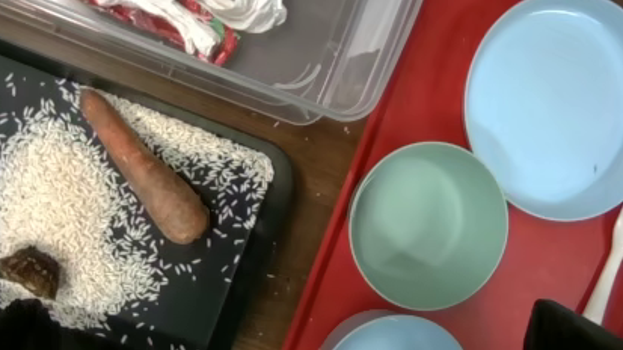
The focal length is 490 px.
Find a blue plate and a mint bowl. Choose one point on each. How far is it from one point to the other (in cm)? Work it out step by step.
Blue plate: at (563, 98), depth ≈ 40.4 cm
Mint bowl: at (427, 225), depth ≈ 38.8 cm
Difference in the image plane ≈ 15.6 cm
Depth difference = 40.4 − 38.8 = 1.6 cm
Straight-line distance = √(difference in the image plane² + depth difference²) = √(15.6² + 1.6²) = 15.7 cm
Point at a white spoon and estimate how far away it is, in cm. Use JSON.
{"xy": [622, 242], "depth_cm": 41.4}
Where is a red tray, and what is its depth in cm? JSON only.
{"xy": [442, 30], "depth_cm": 38.8}
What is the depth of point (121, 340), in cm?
35.2
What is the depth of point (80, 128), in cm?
34.3
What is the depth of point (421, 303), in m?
0.352
